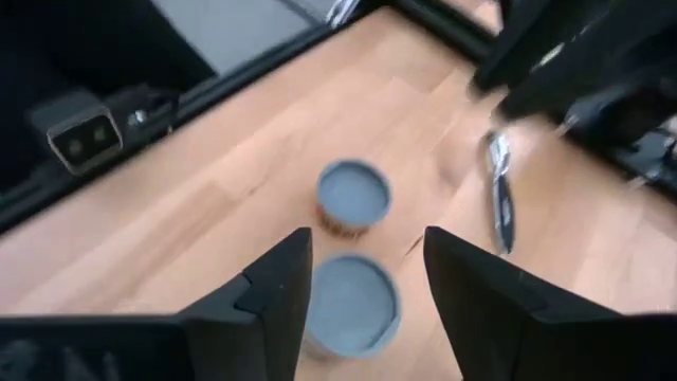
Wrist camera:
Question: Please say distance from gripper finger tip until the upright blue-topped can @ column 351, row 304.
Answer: about 0.124 metres

